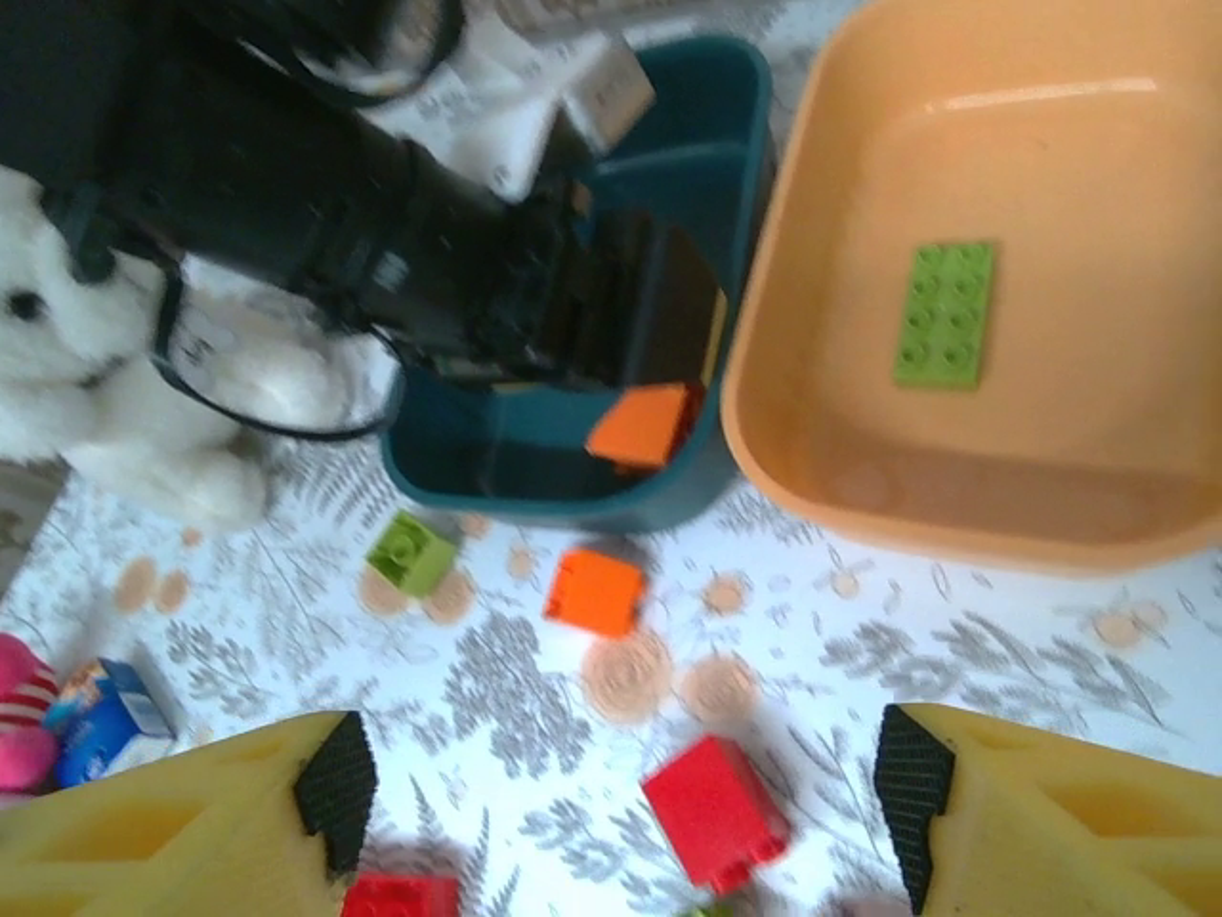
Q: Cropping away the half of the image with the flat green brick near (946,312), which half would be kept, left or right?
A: Left
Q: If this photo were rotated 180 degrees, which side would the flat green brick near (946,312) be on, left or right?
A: Left
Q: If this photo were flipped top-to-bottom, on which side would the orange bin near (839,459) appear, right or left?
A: Right
